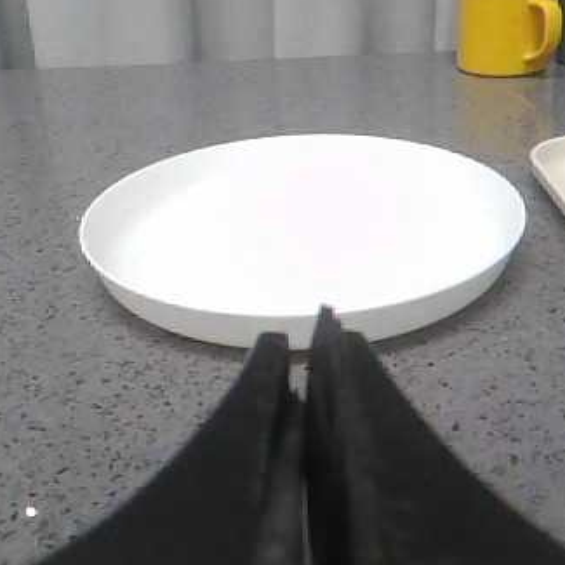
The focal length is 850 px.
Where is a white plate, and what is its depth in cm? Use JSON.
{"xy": [230, 240], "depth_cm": 37.8}
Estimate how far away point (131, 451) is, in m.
0.247
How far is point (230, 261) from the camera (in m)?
0.357
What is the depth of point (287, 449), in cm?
9.0
